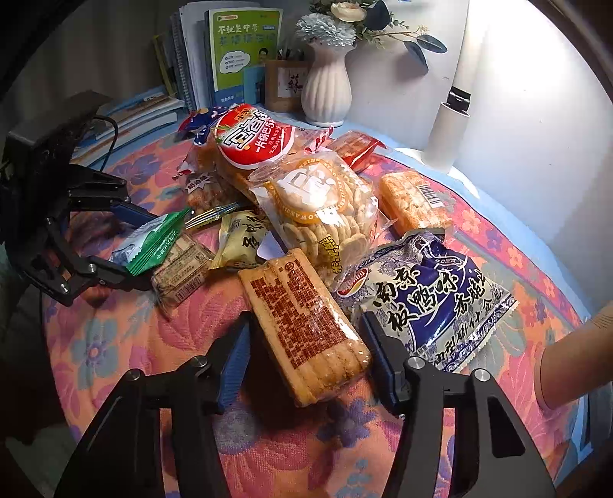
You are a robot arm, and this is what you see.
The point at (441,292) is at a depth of 4.8 inches.
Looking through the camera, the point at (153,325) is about 5.6 inches away.
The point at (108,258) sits 6.9 inches from the camera.
